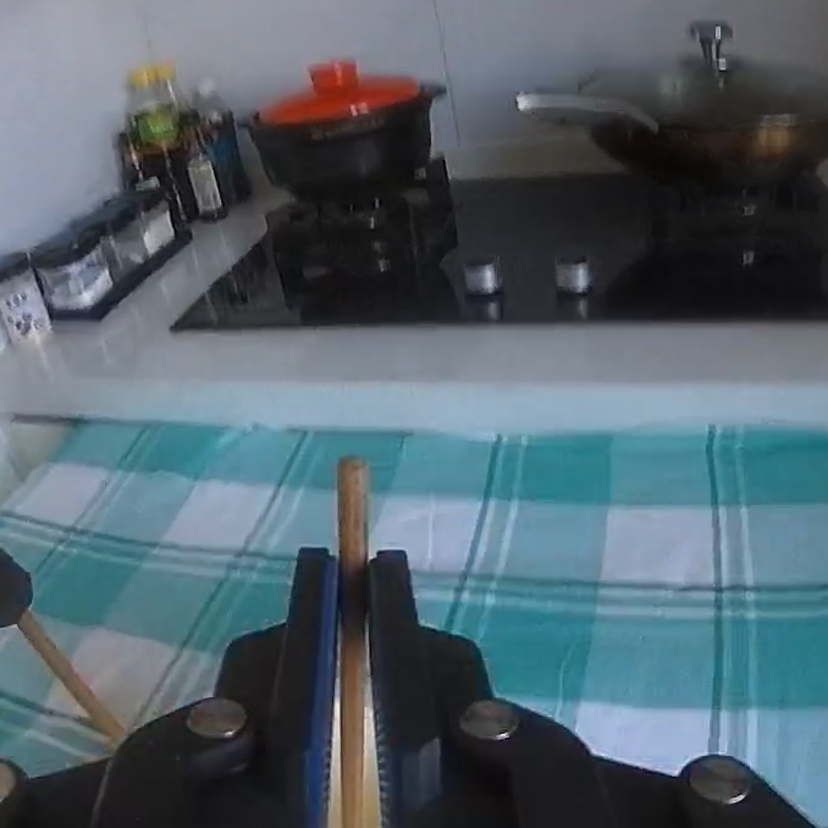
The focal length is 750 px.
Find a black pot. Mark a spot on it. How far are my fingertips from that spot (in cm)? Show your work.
Where the fingertips would meet: at (353, 577), depth ~ 12.9 cm
Black pot: at (362, 155), depth ~ 79.6 cm
Ahead = object depth - fingertip depth = 79.6 - 12.9 = 66.7 cm
Right of the fingertips ~ 1.5 cm
Down from the fingertips ~ -27.0 cm
Total distance = sqrt(ahead**2 + right**2 + down**2) = sqrt(66.7**2 + 1.5**2 + (-27.0)**2) = 72.0 cm
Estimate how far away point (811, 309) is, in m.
0.575
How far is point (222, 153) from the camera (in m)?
1.116
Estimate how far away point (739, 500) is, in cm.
48.7
